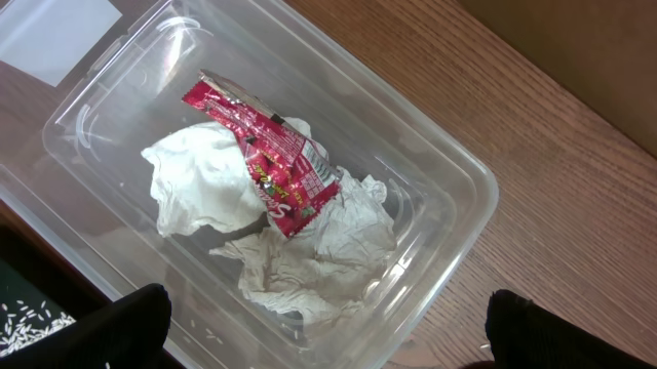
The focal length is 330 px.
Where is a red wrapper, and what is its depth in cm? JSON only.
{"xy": [293, 174], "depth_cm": 24.9}
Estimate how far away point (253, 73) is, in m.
0.30
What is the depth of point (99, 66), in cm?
29.2
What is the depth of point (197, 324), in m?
0.28
